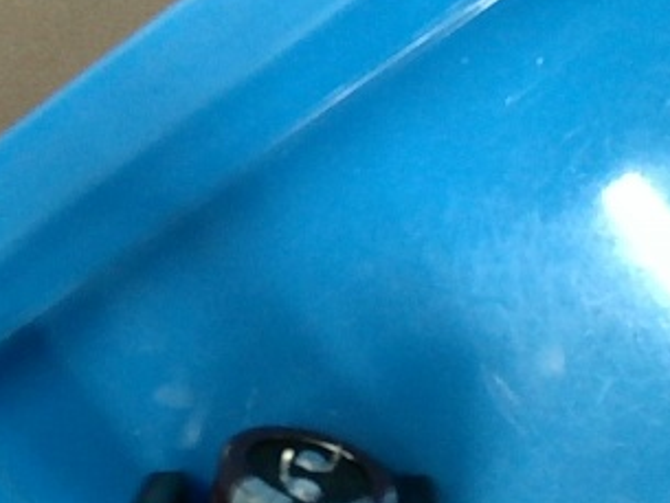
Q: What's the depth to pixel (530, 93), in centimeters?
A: around 14.0 centimeters
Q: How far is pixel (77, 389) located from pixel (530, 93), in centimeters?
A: around 9.5 centimeters
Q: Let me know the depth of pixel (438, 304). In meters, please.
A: around 0.149 meters
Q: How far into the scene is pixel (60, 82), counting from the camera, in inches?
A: around 5.8 inches
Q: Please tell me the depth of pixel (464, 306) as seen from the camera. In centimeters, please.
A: around 14.8 centimeters
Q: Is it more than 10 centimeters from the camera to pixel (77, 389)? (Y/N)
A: Y
